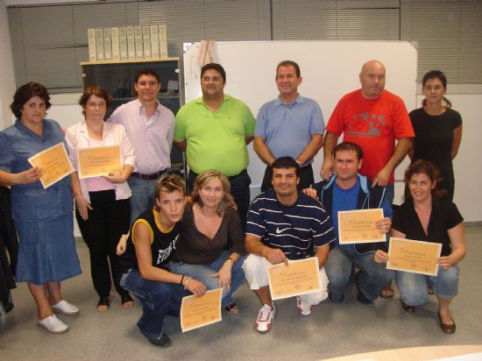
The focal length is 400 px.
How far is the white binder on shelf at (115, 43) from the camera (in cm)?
430.9
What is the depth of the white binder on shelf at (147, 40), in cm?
432.4
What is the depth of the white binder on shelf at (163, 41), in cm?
431.6
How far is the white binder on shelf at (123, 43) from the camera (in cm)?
430.9
